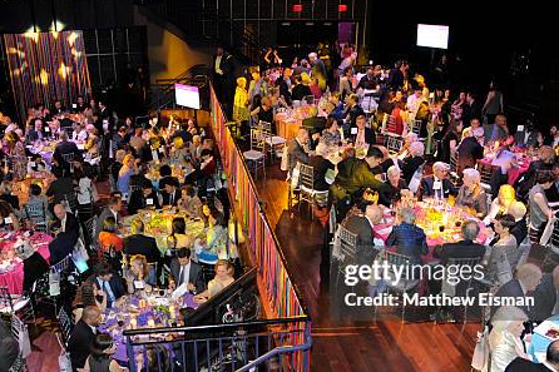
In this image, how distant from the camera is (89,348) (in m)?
5.36

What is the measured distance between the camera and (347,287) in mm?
7037

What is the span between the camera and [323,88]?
53.2 feet

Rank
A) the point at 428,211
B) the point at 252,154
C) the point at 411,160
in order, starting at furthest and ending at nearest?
the point at 252,154 > the point at 411,160 > the point at 428,211

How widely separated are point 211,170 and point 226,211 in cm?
82

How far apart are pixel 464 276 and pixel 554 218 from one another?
5.85ft

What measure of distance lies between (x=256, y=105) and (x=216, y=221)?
234 inches

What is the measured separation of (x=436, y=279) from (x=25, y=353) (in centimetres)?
484

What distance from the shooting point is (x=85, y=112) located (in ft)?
43.8

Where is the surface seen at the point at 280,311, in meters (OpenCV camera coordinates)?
(0.01, 1.29, 5.92)

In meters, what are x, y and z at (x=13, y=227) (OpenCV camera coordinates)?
(-3.74, 0.58, 7.96)

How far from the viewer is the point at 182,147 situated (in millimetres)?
10870

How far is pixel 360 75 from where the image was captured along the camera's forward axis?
58.6 ft

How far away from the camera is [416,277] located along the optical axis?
263 inches

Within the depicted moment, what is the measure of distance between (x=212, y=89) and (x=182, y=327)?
10560 mm

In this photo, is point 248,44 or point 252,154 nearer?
point 252,154

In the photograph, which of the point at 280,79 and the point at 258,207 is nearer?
the point at 258,207

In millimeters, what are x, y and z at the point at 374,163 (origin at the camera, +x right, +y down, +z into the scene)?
(1409, -335, 8646)

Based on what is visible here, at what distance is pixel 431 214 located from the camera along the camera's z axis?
7.44 metres

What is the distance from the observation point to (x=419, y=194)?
8359 millimetres

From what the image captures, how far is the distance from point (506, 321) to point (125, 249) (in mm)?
4512

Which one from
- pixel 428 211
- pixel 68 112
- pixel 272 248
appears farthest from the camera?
pixel 68 112

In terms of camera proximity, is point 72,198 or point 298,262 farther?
point 72,198
